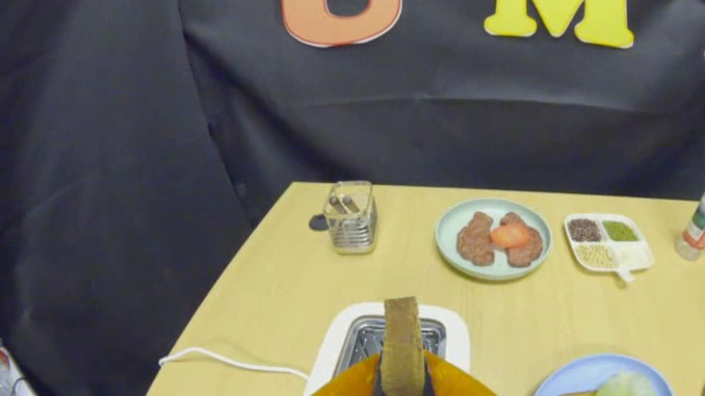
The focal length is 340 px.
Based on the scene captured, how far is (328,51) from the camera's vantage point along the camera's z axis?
707mm

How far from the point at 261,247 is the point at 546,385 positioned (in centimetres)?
53.3

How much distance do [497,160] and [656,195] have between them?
510 mm

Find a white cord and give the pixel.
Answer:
[231, 362]

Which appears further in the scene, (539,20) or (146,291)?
(146,291)

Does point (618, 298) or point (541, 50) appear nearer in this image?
point (618, 298)

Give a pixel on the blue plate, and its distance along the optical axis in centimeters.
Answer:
(600, 369), 27.0 centimeters

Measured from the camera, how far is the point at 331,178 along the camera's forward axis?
887mm

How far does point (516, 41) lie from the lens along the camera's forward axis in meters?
0.591

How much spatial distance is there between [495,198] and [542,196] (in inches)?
5.08

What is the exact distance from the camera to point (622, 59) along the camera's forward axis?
0.510 meters

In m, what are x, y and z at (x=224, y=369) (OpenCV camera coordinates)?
(-0.192, 0.263, 0.380)

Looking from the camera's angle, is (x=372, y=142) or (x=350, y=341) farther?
(x=372, y=142)

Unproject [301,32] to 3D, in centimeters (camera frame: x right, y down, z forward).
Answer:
(-14.0, -44.3, 69.1)

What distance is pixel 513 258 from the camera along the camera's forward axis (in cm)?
48.0

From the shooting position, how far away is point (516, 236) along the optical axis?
0.510m

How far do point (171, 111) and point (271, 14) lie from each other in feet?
1.191

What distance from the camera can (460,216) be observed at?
1.955 ft

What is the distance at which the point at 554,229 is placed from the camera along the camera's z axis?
0.541 meters
